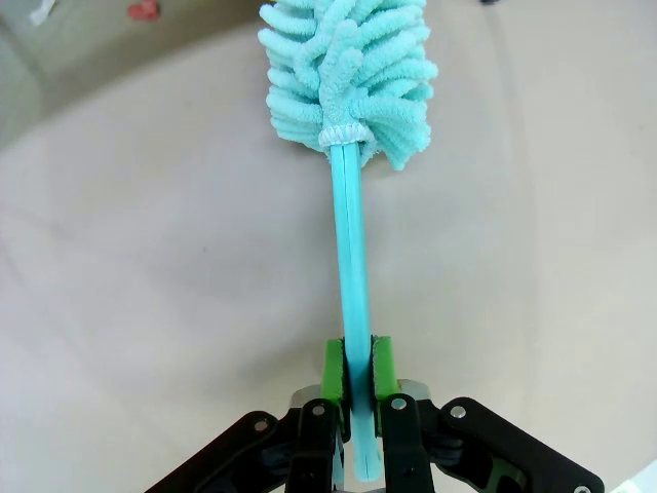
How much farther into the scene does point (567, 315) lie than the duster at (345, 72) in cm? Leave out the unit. 7.6
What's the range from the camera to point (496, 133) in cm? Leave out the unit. 19.2
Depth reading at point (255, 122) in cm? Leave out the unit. 18.7
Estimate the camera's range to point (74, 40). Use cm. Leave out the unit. 18.1
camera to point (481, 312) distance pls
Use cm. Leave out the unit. 19.5
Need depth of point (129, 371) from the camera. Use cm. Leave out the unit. 19.0
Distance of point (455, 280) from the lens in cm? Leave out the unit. 19.4
